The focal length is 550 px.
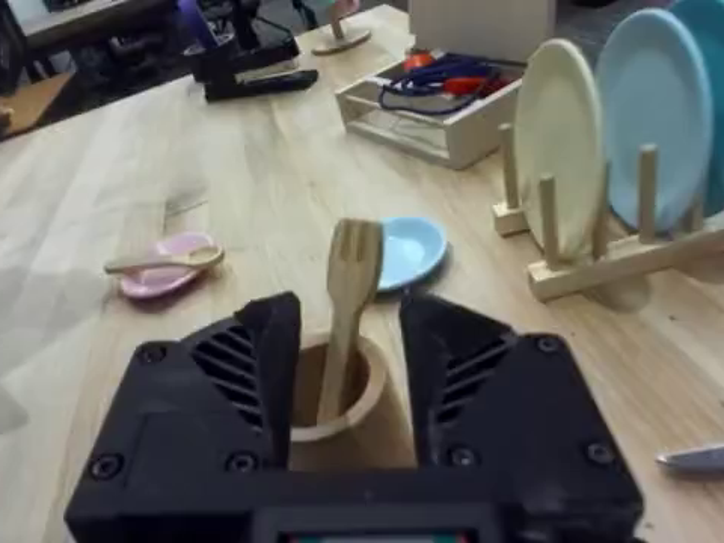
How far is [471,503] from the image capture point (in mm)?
96

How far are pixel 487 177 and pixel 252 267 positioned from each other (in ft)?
0.638

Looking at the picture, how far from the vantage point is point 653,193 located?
0.281 meters

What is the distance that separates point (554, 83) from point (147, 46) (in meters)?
5.648

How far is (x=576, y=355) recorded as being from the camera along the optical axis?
274 mm

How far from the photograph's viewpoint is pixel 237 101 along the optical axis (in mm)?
787

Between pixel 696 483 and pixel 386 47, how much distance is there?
715 millimetres

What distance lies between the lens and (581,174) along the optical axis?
26.6 centimetres

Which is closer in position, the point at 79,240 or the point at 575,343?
the point at 575,343

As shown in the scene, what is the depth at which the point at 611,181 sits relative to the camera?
1.088 ft

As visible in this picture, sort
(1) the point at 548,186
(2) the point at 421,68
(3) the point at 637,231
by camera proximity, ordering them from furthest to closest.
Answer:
1. (2) the point at 421,68
2. (3) the point at 637,231
3. (1) the point at 548,186

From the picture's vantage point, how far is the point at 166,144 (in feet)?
2.365

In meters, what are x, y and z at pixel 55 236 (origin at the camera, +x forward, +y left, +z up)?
(0.575, 0.325, 0.038)

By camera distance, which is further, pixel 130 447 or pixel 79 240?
pixel 79 240

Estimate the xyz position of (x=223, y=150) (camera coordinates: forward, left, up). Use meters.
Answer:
(0.644, 0.163, 0.144)

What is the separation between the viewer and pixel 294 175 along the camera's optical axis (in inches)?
20.93

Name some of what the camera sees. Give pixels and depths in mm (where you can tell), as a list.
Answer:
- light-blue plate (404, 251): 375 mm
- cup (356, 438): 210 mm
- pale wooden utensil (163, 261): 427 mm
- little wooden fork (349, 308)

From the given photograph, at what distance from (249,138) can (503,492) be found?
23.90 inches
